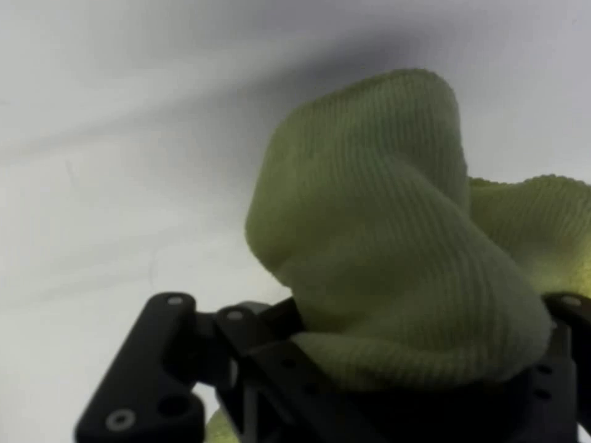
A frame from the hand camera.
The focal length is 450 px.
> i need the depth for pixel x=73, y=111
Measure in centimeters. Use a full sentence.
In this image, the depth of pixel x=73, y=111 is roughly 24.2 cm.
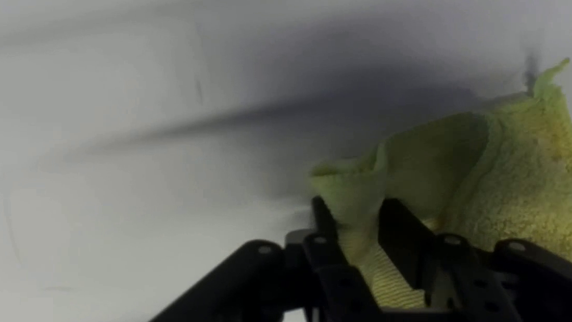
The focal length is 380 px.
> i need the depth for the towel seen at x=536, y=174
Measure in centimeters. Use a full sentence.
In this image, the depth of the towel seen at x=536, y=174 is roughly 15.4 cm.
